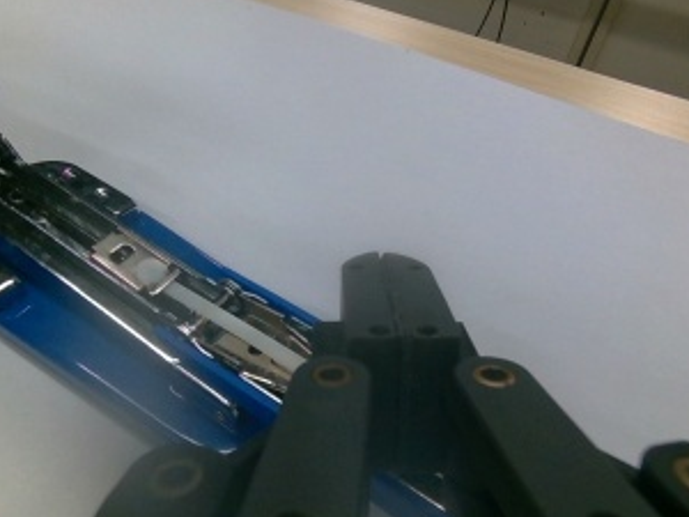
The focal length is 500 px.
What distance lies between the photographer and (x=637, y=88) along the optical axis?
0.33 meters

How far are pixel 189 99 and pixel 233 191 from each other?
0.07 m

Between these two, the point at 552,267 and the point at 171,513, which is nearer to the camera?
the point at 171,513

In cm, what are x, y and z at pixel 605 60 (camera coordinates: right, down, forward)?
(63.4, -48.1, 122.2)

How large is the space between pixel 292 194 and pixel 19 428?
0.12 metres

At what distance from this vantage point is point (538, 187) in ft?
0.71

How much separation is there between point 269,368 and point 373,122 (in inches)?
6.56

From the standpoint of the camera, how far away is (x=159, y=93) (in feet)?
0.80

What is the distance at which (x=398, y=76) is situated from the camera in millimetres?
273

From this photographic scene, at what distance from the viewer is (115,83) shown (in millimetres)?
249

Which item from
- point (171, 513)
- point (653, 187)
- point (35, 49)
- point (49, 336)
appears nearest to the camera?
point (171, 513)

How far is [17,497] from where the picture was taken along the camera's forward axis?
11.7 cm

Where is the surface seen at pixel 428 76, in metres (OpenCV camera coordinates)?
(0.046, -0.100, 0.275)

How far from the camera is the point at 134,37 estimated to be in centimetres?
28.4

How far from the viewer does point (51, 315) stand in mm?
139

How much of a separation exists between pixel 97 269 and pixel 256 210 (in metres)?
0.07

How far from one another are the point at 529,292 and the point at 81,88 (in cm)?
22.7

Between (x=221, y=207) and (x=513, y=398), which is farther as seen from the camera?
(x=221, y=207)

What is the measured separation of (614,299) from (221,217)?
144mm

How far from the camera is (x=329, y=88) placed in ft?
0.85

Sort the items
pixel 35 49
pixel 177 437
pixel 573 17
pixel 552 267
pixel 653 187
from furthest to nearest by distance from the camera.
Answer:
pixel 573 17
pixel 35 49
pixel 653 187
pixel 552 267
pixel 177 437

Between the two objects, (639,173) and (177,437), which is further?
(639,173)

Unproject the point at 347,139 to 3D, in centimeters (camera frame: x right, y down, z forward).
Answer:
(0.1, -5.5, 23.0)
